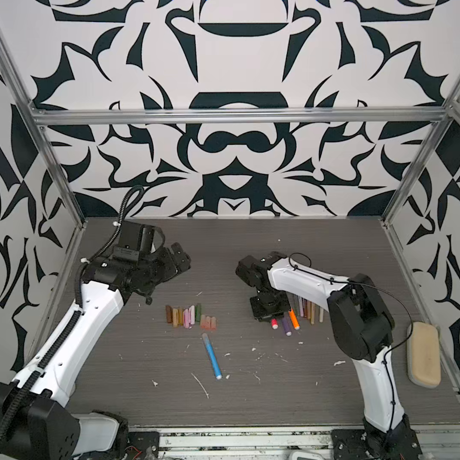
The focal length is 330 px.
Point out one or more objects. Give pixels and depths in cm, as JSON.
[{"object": "blue highlighter pen", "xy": [207, 342], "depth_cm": 90.6}]
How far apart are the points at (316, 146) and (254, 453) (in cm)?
89.3
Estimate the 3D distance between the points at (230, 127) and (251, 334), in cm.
62.6
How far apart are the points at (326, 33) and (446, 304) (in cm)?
82.0
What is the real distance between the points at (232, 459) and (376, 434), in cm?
31.8
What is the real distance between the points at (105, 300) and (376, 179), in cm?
102.8
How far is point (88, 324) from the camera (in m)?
0.473
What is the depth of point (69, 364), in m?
0.435
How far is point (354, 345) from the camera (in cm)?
56.0
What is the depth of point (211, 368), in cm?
87.1
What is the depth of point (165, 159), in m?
1.091
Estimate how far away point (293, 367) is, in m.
0.889
